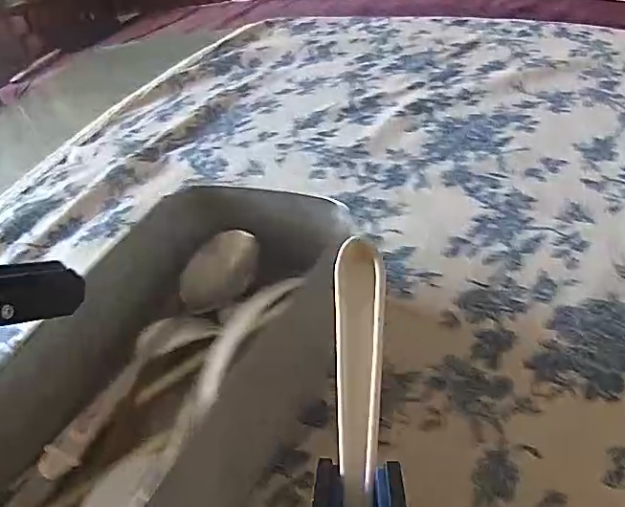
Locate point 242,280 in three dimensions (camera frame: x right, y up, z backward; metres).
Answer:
(-0.036, -0.014, -0.300)

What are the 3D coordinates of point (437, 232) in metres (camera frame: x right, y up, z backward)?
(0.070, 0.012, -0.326)

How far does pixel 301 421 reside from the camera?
0.25 metres

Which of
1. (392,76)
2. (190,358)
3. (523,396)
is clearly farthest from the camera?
(392,76)

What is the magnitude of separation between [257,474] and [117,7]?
2016 millimetres

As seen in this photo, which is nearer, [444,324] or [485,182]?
[444,324]

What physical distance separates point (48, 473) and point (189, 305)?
11.3 cm

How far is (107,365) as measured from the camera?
296 millimetres

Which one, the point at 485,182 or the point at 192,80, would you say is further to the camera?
the point at 192,80

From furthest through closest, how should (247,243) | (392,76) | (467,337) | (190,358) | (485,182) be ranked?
1. (392,76)
2. (485,182)
3. (247,243)
4. (190,358)
5. (467,337)

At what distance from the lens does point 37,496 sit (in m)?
0.24

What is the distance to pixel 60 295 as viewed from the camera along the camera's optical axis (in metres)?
0.21

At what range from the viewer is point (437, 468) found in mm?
212

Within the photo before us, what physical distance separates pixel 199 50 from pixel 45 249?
433 millimetres

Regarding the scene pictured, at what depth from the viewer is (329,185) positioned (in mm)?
394

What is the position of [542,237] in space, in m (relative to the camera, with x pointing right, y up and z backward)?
(0.124, 0.011, -0.303)

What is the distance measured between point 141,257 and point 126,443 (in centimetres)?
10.2

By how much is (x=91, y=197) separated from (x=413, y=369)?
1.085 feet

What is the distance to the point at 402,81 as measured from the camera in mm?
512

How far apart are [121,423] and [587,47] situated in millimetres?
513

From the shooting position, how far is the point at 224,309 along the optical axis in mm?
295

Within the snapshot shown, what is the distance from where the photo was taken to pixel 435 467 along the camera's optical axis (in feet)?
0.70
